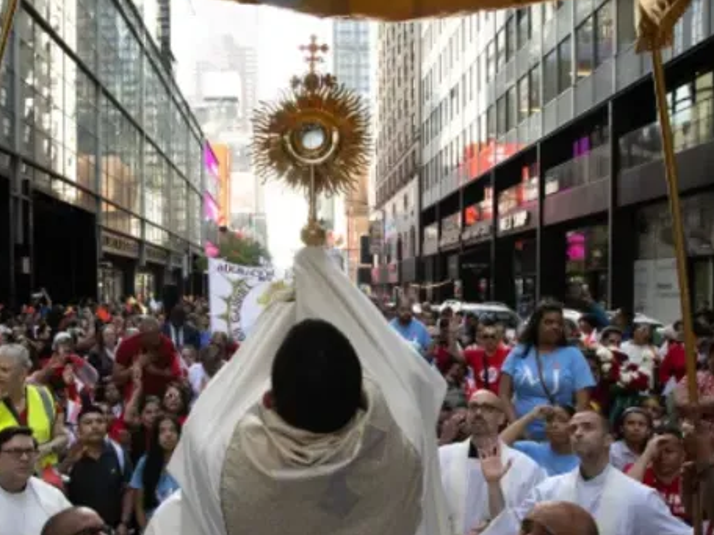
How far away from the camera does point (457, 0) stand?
3.57 metres

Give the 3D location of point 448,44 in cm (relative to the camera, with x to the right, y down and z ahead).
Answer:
(510, -1244, 5885)

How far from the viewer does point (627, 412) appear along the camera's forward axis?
6890 mm

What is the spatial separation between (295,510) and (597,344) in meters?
9.57

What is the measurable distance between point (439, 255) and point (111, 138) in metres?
26.2

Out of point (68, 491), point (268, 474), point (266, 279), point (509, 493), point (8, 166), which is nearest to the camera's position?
point (268, 474)

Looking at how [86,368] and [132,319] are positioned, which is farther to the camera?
[132,319]

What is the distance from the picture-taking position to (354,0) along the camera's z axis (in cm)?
353

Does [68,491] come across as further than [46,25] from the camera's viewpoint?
No

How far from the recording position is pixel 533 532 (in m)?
3.44

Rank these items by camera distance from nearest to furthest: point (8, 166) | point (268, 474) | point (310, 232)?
point (268, 474) < point (310, 232) < point (8, 166)

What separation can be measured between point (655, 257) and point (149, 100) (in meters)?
38.4

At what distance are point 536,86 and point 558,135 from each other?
3.26 m

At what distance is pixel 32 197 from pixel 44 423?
24135mm

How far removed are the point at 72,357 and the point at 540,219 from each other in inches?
1101

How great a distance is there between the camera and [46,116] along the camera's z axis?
31556 mm

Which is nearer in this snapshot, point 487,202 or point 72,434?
point 72,434

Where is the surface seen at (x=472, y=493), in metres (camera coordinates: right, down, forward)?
(0.59, 1.15, 5.30)

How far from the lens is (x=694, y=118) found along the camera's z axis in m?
23.0

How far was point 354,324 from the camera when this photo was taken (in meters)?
2.93

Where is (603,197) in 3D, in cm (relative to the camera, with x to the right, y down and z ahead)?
(690, -195, 2957)

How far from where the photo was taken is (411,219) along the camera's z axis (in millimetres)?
77459

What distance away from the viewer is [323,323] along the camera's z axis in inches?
106
